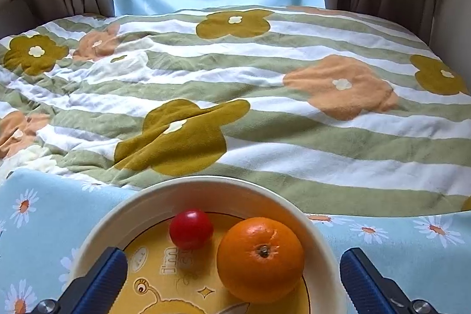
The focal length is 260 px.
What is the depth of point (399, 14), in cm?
86.3
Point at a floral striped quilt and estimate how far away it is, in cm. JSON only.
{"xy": [333, 110], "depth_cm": 51.7}
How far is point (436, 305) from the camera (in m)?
0.150
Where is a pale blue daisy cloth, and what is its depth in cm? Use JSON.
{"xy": [32, 260], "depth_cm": 21.3}
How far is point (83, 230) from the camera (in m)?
0.230
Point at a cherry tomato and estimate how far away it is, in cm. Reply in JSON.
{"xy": [191, 228], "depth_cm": 18.8}
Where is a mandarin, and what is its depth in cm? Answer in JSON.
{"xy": [260, 256], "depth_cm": 15.1}
